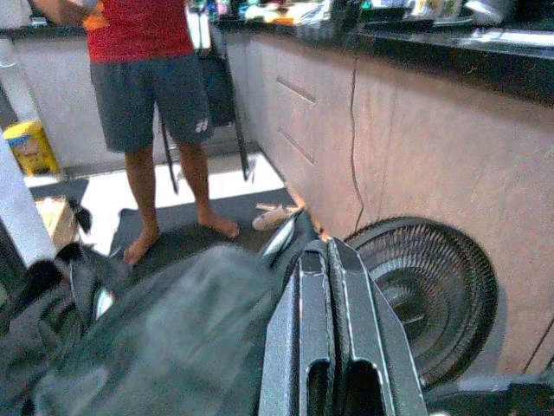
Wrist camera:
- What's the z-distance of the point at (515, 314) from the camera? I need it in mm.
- approx. 631 mm
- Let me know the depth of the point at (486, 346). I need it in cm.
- approx. 70 cm
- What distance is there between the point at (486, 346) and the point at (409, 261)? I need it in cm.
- approx. 31 cm
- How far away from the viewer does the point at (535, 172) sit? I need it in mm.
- approx. 542 mm
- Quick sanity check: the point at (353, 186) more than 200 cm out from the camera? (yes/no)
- no
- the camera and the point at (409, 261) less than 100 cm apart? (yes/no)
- yes
